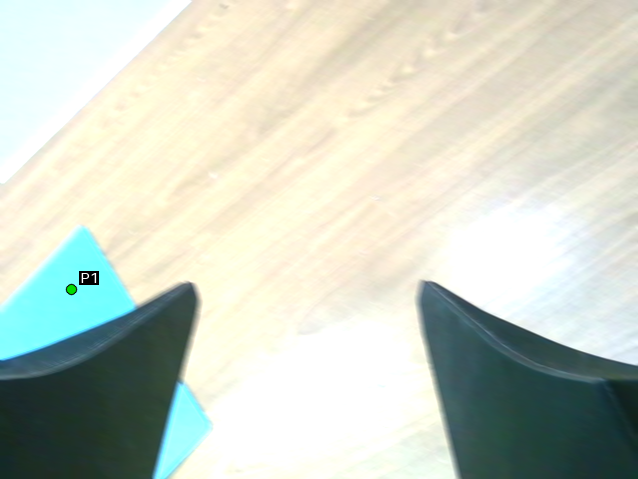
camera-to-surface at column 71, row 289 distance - 47.2 centimetres
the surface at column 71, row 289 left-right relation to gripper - left
